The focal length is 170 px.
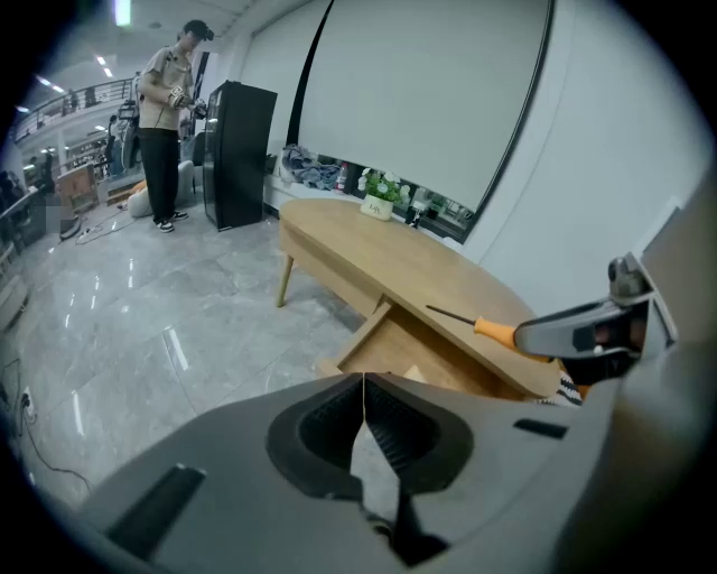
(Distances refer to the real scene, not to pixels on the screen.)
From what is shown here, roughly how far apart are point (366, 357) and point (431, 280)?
0.223m

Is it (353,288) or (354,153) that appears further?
(354,153)

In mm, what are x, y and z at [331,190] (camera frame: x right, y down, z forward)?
(-229, -747, 1183)

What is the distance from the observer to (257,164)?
1.001m

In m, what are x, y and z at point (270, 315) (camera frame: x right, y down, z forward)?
(-0.401, 0.126, 0.692)

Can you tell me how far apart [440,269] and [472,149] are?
2.404 ft

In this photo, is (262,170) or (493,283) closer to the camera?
(493,283)

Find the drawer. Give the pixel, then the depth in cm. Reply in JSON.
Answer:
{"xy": [403, 353], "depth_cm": 33.3}

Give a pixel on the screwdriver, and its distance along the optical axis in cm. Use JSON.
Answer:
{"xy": [483, 327], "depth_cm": 16.8}

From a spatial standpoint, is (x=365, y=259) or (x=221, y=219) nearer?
(x=365, y=259)

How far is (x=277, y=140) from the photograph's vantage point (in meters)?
1.293

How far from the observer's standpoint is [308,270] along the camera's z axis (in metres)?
0.491

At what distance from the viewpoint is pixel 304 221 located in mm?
426

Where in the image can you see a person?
(161, 133)

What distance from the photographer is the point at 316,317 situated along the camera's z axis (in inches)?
29.92

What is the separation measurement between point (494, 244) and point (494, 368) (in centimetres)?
64.3

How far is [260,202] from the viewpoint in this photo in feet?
4.039

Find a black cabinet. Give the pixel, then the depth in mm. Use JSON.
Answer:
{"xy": [235, 151], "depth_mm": 813}

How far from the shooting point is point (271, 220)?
4.710ft

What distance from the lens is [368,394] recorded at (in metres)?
0.098

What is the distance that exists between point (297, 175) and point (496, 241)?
1347 millimetres
